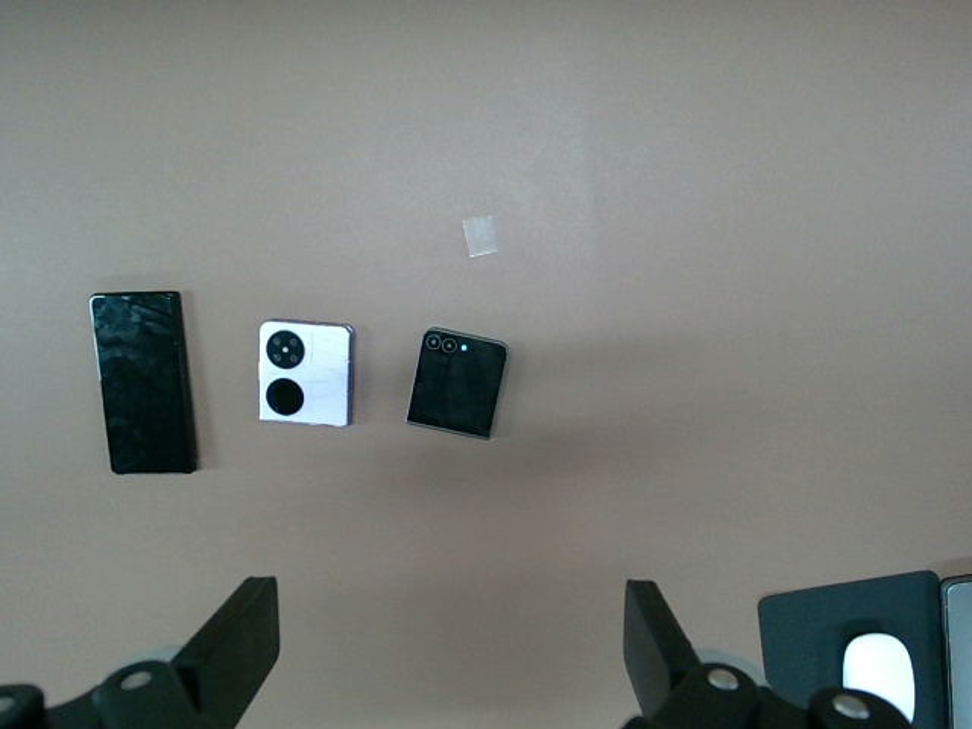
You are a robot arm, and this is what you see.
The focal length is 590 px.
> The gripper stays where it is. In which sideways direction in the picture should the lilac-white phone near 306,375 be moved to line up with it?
right
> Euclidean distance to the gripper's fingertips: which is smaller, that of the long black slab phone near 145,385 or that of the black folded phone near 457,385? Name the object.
black folded phone
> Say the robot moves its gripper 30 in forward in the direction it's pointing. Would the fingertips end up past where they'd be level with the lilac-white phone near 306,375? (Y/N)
Y.
